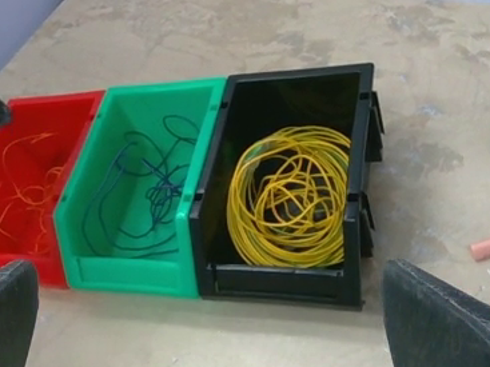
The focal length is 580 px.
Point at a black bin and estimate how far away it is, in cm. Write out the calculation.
Pixel: (322, 96)
Endpoints: (277, 299), (294, 70)
Size in pixels = √((294 - 277)² + (299 - 70)²) = 230 px
Real size ≈ 18.2 cm
Distance = focal length · real size / size in pixels = 580 · 18.2 / 230 = 45.9 cm
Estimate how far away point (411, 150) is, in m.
0.478
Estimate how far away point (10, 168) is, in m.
0.575
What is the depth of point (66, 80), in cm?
71.2
